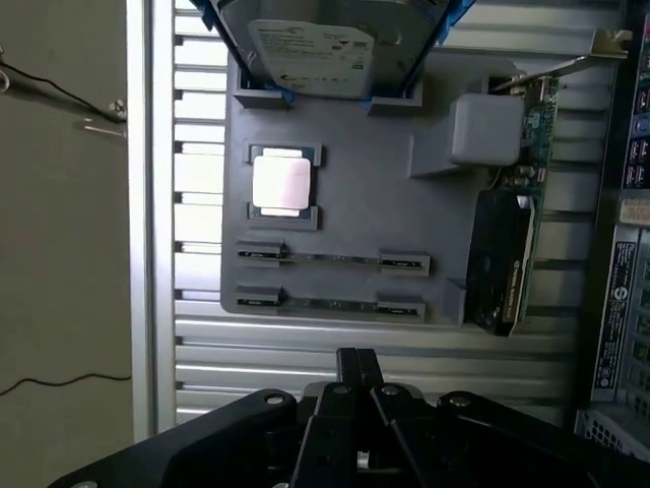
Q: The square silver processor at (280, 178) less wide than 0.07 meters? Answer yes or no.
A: Yes.
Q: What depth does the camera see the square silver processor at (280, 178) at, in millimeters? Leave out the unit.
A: 297
